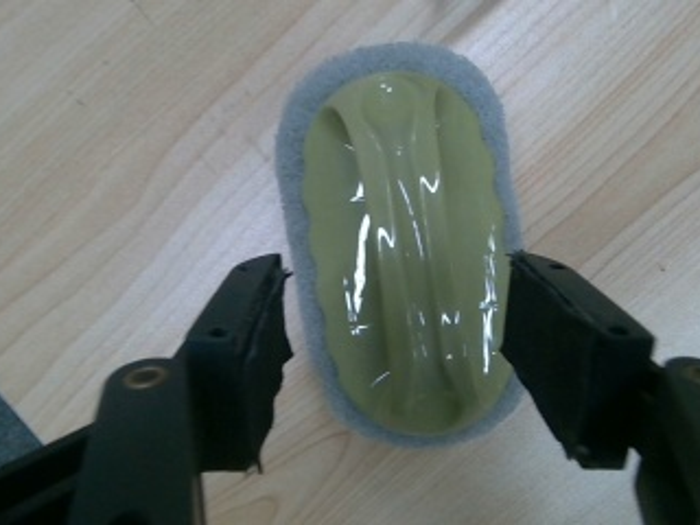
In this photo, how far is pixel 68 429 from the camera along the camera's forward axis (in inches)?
7.50

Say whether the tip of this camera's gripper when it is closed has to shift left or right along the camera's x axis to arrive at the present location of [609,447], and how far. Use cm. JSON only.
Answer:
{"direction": "right", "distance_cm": 3.2}

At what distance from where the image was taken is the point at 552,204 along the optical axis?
0.573 ft

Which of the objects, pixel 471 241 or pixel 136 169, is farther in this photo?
pixel 136 169

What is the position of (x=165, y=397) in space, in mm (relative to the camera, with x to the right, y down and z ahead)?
(-25, 18, 65)

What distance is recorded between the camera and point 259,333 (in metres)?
0.08

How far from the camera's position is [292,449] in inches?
7.27

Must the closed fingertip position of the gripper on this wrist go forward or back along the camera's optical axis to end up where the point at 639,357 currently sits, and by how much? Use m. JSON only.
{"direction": "back", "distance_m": 0.042}

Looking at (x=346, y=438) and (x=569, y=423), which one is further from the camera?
(x=346, y=438)

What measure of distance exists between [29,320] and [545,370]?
0.642ft

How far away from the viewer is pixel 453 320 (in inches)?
5.48

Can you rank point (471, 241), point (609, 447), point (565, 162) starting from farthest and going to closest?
point (565, 162)
point (471, 241)
point (609, 447)

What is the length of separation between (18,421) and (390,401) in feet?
0.52

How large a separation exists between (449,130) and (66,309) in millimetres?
162

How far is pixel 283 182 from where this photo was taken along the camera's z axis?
164 mm

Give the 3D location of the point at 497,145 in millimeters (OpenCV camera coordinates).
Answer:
(50, -40, 161)

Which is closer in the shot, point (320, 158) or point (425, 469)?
point (320, 158)

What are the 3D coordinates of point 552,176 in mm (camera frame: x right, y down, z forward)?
(74, -32, 175)

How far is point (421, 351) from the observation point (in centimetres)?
13.9

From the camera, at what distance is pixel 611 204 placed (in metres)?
0.17

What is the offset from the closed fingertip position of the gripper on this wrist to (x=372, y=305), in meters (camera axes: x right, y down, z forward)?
(-0.002, 0.005, 0.030)

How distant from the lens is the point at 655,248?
0.17 metres

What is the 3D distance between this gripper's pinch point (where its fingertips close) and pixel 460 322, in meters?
0.04

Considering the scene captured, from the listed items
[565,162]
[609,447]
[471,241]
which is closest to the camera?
[609,447]

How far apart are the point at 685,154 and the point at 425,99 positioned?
105mm

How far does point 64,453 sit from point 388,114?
0.11m
